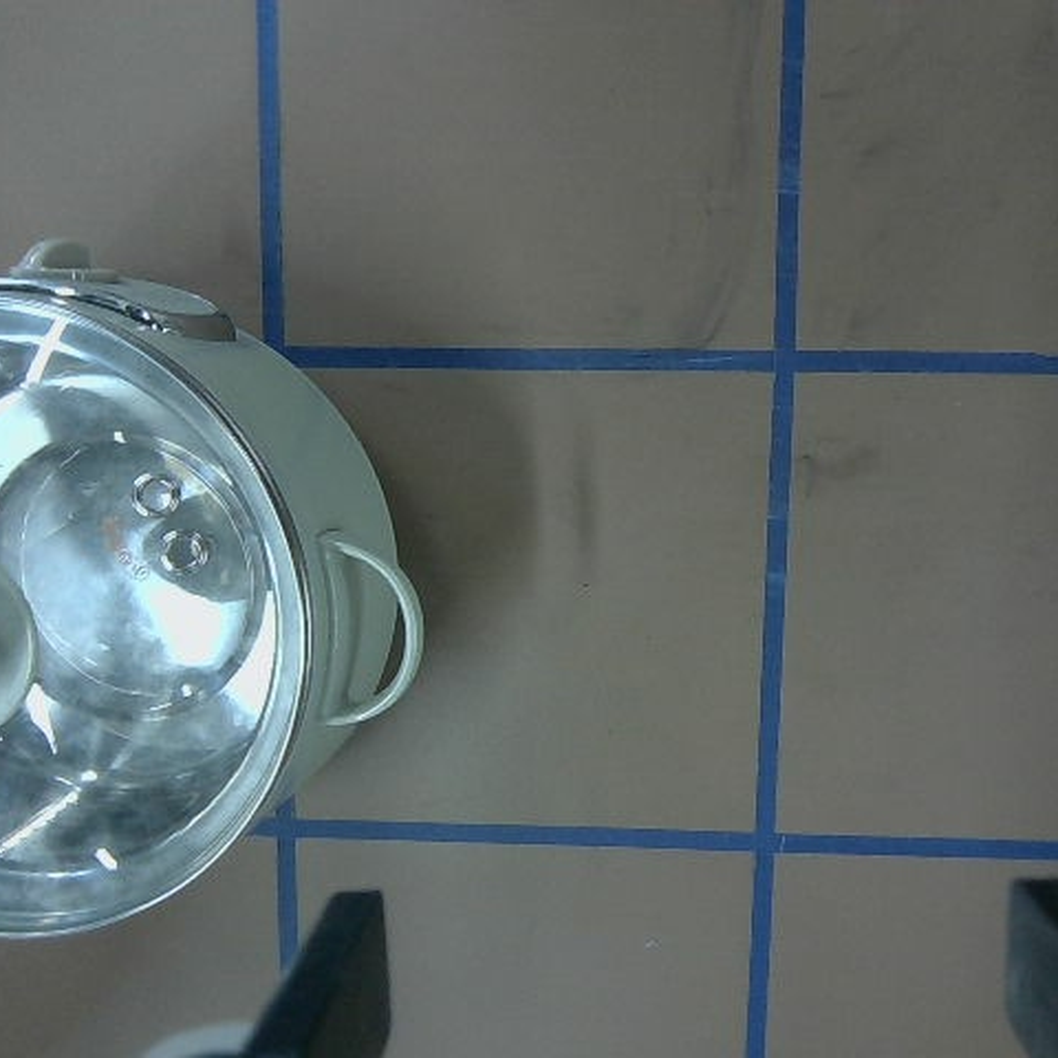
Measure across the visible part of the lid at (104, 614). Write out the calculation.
Actual size ≈ 22.9 cm
Endpoints: (104, 314), (104, 920)
Size in pixels = 920 - 314 = 606 px
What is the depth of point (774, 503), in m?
0.487
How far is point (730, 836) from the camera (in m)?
0.511
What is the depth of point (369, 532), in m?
0.430
